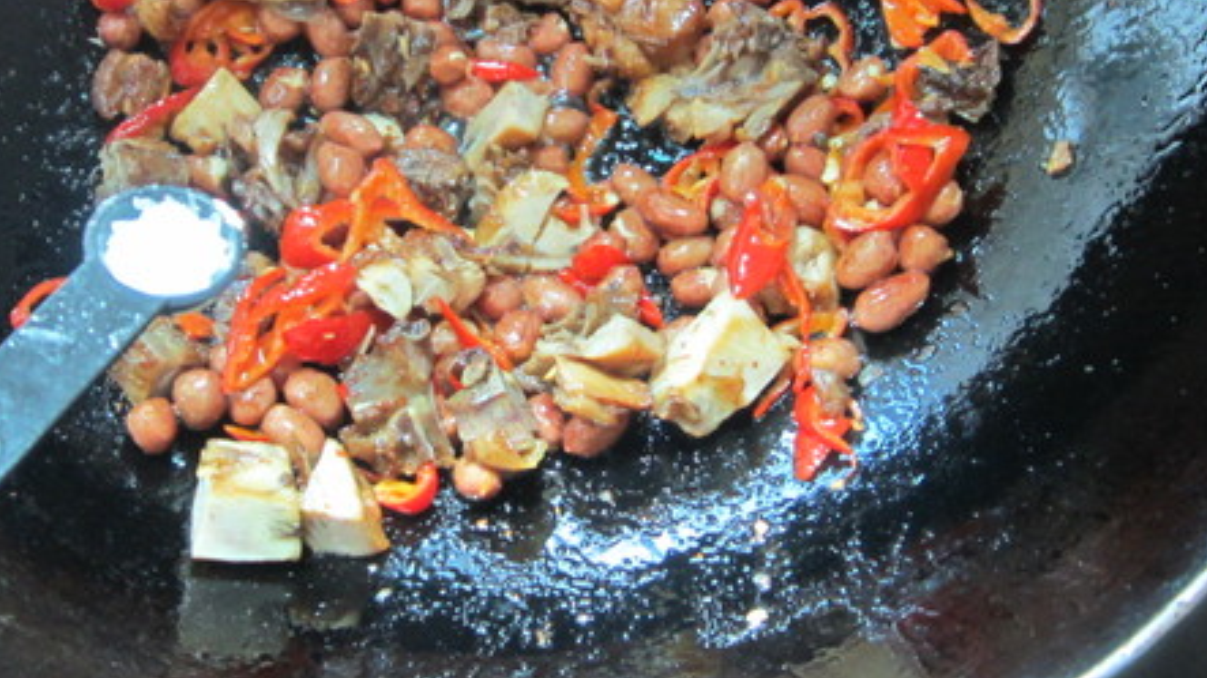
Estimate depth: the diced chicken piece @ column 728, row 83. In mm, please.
504 mm
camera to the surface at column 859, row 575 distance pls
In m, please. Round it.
0.43 m
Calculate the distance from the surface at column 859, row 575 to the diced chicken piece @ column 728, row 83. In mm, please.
127 mm
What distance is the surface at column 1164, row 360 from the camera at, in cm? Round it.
42 cm
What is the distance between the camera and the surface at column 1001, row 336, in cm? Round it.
46 cm
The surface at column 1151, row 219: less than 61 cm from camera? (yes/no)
Yes
